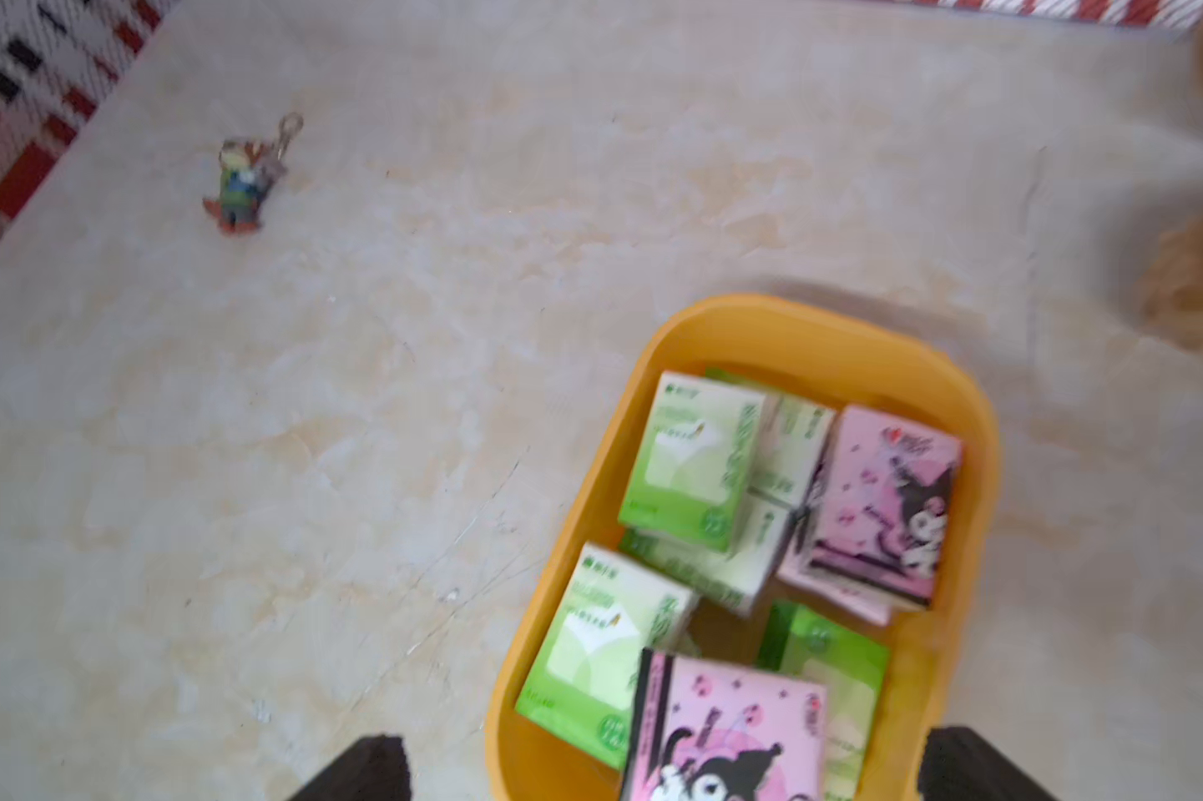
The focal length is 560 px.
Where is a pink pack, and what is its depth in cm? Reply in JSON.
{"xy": [727, 731], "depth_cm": 22.0}
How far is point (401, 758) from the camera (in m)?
0.103
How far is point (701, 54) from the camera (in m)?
0.445
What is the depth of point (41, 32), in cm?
50.3
